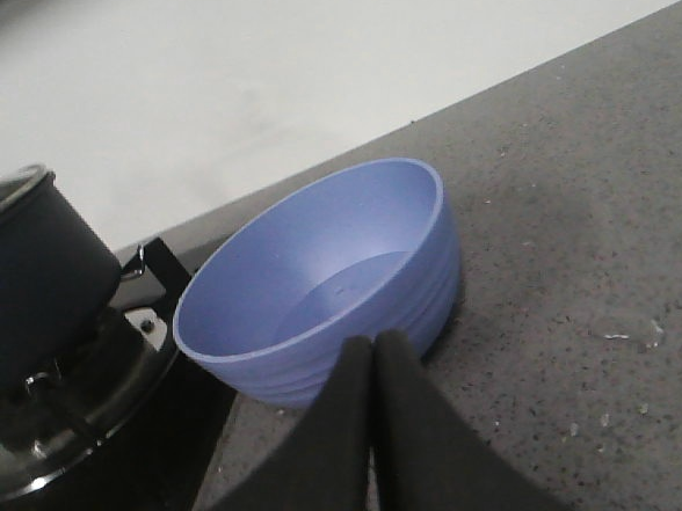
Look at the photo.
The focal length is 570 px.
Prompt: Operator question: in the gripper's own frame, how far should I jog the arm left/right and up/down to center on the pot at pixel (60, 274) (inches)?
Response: 7.1 in left / 3.0 in down.

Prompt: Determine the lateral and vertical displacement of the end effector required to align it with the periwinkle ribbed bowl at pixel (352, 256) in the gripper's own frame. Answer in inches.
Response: 0.5 in left / 2.9 in down.

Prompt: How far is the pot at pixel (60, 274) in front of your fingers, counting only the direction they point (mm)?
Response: 206 mm.

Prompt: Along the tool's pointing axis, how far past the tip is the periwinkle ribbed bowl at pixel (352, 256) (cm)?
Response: 22.4 cm.

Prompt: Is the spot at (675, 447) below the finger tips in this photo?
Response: Yes.

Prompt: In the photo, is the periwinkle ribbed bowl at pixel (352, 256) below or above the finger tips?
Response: Above.

